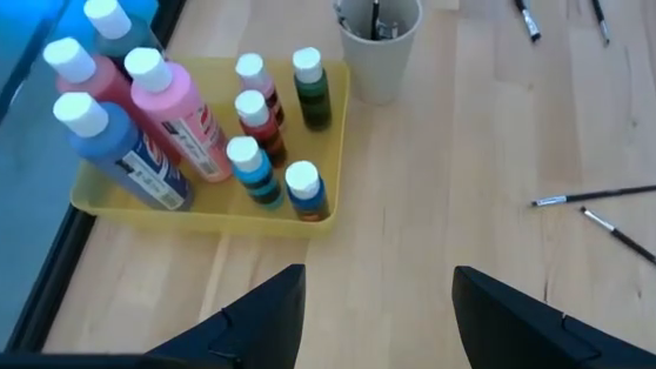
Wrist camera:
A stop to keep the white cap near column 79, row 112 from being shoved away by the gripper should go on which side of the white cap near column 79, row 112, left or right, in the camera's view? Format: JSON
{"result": "left"}
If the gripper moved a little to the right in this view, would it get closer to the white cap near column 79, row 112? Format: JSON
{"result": "no"}
